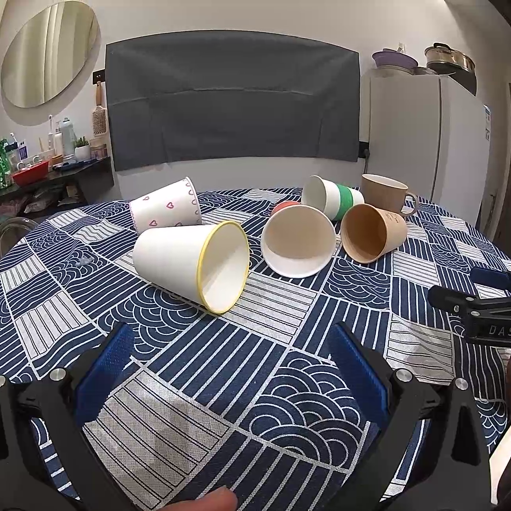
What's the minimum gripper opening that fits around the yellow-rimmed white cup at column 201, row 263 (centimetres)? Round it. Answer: Maybe 6 cm.
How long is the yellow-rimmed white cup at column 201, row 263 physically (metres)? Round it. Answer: 0.10 m end to end.
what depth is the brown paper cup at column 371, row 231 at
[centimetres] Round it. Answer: Approximately 29 cm.
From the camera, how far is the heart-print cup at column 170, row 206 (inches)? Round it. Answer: Somewhere near 12 in.
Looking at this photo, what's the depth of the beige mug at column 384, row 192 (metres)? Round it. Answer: It's about 0.37 m away.
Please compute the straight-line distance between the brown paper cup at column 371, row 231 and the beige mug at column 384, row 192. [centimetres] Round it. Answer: Around 15 cm.
